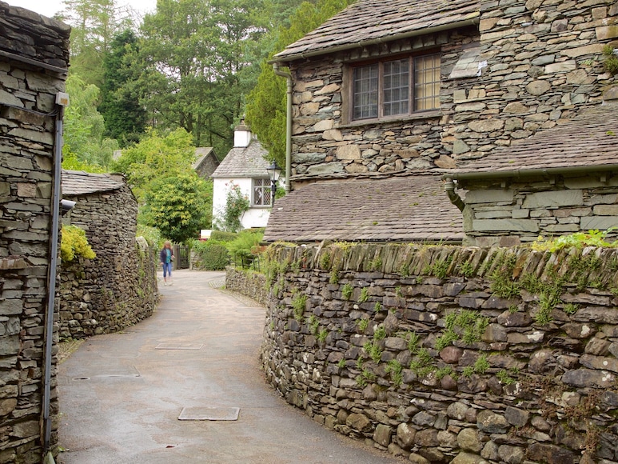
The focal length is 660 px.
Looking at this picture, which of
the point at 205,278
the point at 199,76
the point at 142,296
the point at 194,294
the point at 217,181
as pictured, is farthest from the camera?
the point at 199,76

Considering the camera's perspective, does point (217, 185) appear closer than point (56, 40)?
No

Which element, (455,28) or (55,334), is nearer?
(55,334)

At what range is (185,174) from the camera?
40.6m

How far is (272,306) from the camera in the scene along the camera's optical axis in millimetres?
12017

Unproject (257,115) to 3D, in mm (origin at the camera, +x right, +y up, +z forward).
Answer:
(-1800, 4089, 23264)

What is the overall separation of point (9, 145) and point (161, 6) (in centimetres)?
5367

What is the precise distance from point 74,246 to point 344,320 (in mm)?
9895

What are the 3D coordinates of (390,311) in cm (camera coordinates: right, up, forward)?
(99, -97, 805)

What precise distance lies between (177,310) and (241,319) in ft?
10.8

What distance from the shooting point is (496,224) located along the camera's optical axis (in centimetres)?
1001

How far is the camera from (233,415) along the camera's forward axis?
9.69 meters

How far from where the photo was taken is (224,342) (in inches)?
639

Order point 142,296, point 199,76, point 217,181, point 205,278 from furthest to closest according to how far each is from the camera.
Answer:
1. point 199,76
2. point 217,181
3. point 205,278
4. point 142,296

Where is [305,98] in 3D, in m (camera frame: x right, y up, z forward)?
(-0.07, 2.97, 14.69)

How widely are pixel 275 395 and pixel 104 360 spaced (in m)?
4.72

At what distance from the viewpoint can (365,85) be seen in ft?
46.3

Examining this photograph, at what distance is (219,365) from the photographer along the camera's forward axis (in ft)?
44.3

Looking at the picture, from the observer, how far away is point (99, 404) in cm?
1019

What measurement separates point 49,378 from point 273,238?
21.4 ft

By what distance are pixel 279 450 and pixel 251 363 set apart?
5.61 m

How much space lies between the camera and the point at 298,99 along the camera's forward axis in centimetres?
1480

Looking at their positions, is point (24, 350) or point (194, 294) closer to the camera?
point (24, 350)
